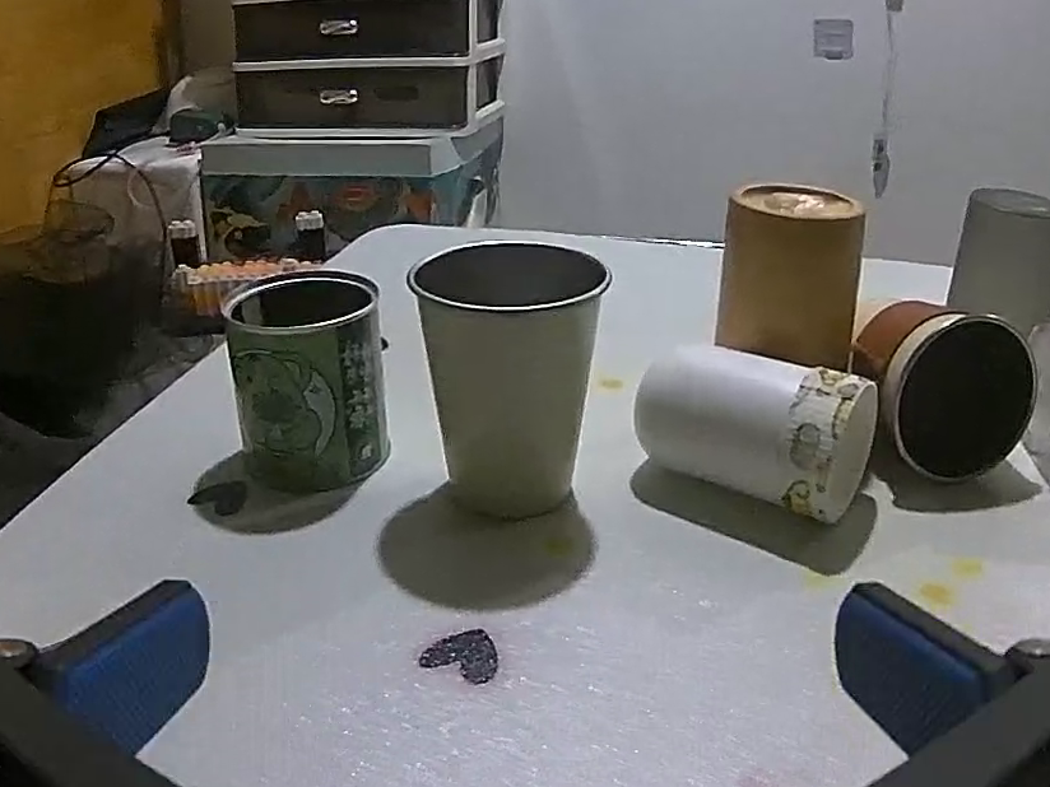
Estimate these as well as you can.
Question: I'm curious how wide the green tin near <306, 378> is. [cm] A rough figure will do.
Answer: 7 cm

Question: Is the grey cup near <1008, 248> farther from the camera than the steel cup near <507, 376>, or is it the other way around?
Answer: The grey cup

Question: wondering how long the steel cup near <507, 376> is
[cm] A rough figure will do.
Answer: 12 cm

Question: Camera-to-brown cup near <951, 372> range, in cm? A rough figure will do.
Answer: 40 cm

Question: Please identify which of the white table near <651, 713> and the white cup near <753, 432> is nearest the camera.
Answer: The white table

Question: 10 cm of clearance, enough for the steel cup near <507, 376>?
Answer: Yep

